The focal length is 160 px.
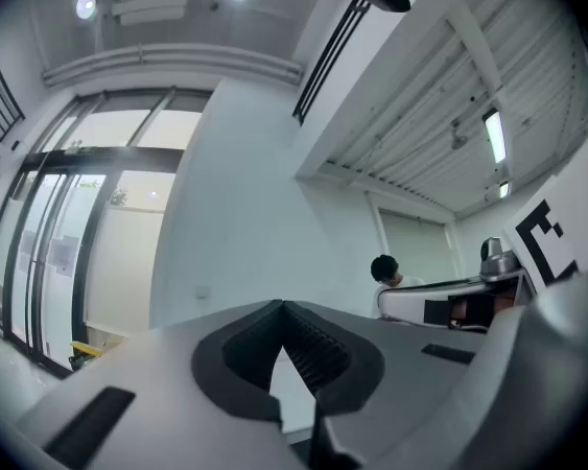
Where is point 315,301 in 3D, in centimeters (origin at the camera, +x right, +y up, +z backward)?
(19.4, -57.8, -132.5)

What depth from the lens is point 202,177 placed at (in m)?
1.23

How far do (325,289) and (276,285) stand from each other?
0.47 metres

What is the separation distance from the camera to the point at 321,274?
143.3 centimetres

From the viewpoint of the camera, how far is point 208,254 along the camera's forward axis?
3.560 ft

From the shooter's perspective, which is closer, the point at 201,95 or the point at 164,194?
the point at 164,194

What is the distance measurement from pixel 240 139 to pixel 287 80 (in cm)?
215.8

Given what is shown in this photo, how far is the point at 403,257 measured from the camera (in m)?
2.40

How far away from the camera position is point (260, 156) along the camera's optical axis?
1579mm

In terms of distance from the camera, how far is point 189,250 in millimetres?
1031

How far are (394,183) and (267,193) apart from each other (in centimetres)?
226.5

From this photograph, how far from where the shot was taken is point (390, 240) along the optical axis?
237.3 centimetres

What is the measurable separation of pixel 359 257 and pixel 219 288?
4.704 feet

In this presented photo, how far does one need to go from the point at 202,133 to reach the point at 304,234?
5.170 feet

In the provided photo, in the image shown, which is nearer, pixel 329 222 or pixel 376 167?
pixel 329 222

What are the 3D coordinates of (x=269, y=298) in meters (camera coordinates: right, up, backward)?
(-0.182, -0.496, -1.180)

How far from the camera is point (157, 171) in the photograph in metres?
1.31

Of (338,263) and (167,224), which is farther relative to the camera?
(338,263)

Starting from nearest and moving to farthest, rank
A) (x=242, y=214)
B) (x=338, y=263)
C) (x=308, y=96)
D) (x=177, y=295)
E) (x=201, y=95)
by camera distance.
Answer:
1. (x=177, y=295)
2. (x=242, y=214)
3. (x=338, y=263)
4. (x=308, y=96)
5. (x=201, y=95)

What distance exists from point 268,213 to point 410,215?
10.300 feet

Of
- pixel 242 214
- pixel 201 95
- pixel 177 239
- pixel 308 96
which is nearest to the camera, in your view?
pixel 177 239

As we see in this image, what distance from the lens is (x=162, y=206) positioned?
128.2 cm

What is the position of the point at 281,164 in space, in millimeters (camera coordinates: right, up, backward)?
(-135, 797, -1667)
